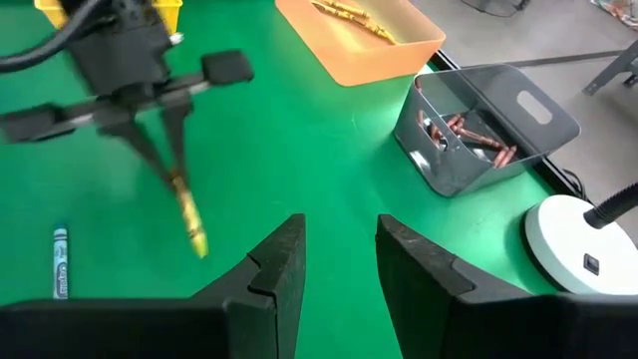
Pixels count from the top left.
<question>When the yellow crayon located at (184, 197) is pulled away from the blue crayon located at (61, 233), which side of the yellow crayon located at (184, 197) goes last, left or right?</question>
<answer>left</answer>
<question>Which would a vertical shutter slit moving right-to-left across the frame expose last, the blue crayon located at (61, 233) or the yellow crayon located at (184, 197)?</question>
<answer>the blue crayon</answer>
